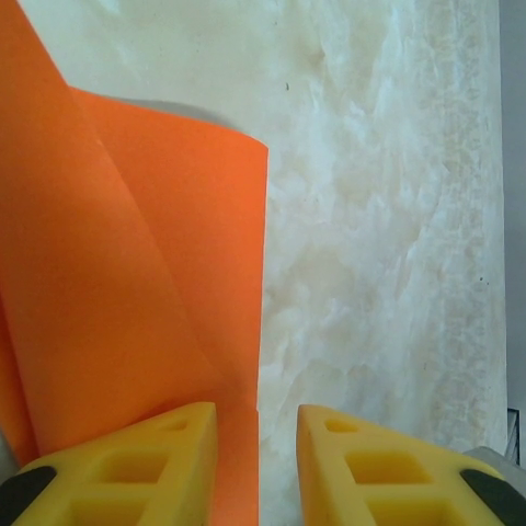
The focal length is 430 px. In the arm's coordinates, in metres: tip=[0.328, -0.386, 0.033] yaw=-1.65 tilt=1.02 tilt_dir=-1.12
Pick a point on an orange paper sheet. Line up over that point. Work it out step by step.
Orange paper sheet: at (87, 227)
Going straight down, the gripper lands at: (197, 407)
Gap right in the image ≈ -0.032 m
Gap up in the image ≈ 0.042 m
Image right, in the arm's axes = (cos(yaw), sin(yaw)) = (cos(-1.65), sin(-1.65)) = (-0.079, -0.997)
Image up, in the arm's axes = (-sin(yaw), cos(yaw)) = (0.997, -0.079)
Move = gap right × image right + gap up × image up = -0.032 × (-0.079, -0.997) + 0.042 × (0.997, -0.079) = (0.044, 0.029) m
Goal = tip + move = (0.328, -0.386) + (0.044, 0.029) = (0.372, -0.357) m
Distance to move = √(0.044² + 0.029²) = 0.053 m
Already lined up (within 0.02 m)? 0.053 ≥ 0.02, so no
